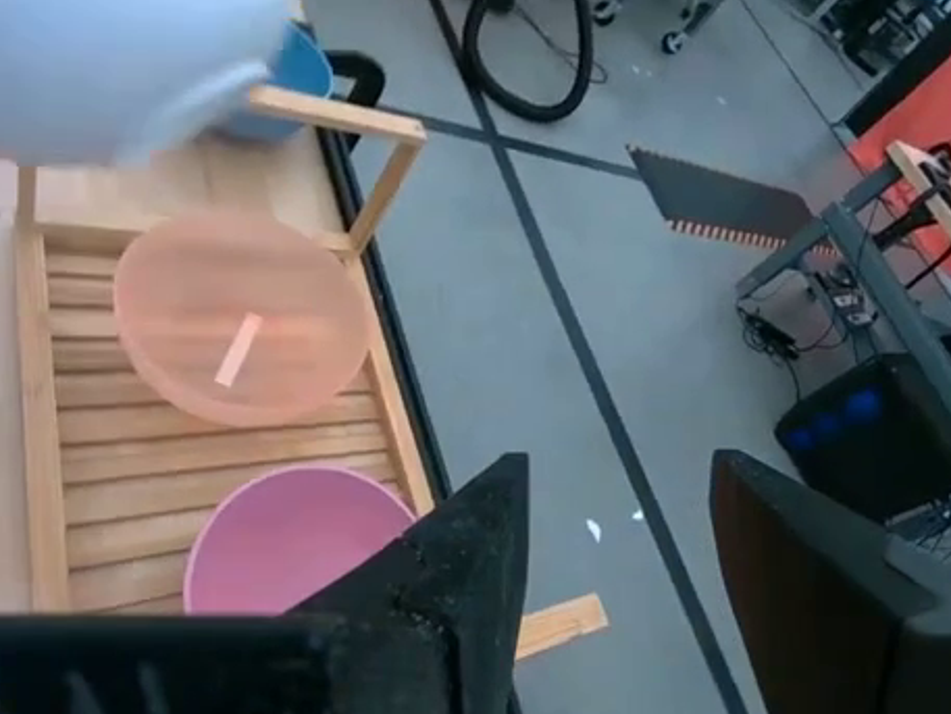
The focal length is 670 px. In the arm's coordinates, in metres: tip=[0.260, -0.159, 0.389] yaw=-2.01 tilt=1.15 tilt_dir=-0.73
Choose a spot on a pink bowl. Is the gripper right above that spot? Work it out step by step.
Pink bowl: at (306, 521)
Going straight down, the gripper lands: below the picture
Error right in the picture ≈ 0.021 m
Error up in the picture ≈ 0.149 m
Picture right, in the arm's axes = (cos(yaw), sin(yaw)) = (cos(-2.01), sin(-2.01)) = (-0.425, -0.905)
Picture up, in the arm's axes = (-sin(yaw), cos(yaw)) = (0.905, -0.425)
Move = error right × picture right + error up × picture up = 0.021 × (-0.425, -0.905) + 0.149 × (0.905, -0.425) = (0.126, -0.082) m
Target = tip + move = (0.260, -0.159) + (0.126, -0.082) = (0.386, -0.241) m
Length of the move = √(0.126² + (-0.082)²) = 0.150 m
Lined up (within 0.02 m)? 0.150 ≥ 0.02, so no
